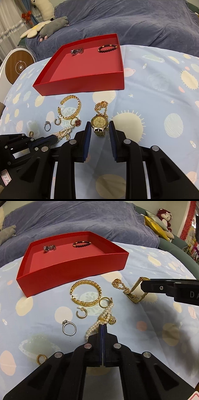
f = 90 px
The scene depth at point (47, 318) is 13.2 cm.
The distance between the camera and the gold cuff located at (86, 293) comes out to 17.2 cm.
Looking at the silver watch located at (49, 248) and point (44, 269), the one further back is the silver watch located at (49, 248).
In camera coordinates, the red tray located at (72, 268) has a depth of 16.1 cm.
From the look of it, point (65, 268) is 15.4 cm from the camera.
